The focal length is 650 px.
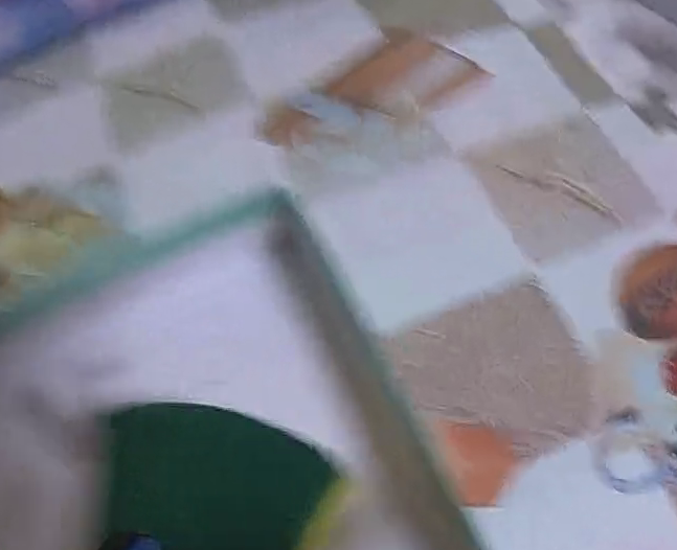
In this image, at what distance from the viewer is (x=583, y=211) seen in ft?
0.778

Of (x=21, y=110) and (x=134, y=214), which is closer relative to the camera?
(x=134, y=214)

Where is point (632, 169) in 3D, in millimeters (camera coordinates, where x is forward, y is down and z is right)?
(246, -46, 121)

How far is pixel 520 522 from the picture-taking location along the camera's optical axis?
0.600 ft

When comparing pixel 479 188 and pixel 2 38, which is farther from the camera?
pixel 2 38

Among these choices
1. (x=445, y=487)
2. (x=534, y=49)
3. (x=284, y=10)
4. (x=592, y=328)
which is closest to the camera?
(x=445, y=487)

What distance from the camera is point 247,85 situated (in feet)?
0.924

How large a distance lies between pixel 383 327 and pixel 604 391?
79 millimetres

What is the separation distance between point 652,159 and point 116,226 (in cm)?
22.4

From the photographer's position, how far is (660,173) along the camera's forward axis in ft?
0.801

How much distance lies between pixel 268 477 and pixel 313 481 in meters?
0.012

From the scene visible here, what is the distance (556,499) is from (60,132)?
0.265 m

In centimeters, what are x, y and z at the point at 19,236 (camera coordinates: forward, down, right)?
(25.5, -1.9, -13.9)

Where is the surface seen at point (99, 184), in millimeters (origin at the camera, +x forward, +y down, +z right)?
(263, -40, -103)

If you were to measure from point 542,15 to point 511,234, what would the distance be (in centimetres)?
13.8

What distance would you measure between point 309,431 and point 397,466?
31mm

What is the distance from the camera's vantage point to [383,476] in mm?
190

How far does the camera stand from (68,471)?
20.1 cm

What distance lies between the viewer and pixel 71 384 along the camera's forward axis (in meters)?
0.217

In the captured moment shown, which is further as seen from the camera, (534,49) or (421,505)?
(534,49)

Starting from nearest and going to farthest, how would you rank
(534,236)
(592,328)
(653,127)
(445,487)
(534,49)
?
(445,487) → (592,328) → (534,236) → (653,127) → (534,49)

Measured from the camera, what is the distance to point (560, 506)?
7.23 inches

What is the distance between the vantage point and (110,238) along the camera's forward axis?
247mm
